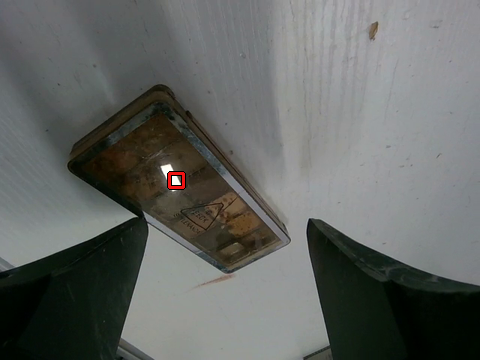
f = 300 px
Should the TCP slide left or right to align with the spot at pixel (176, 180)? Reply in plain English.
Should be left.
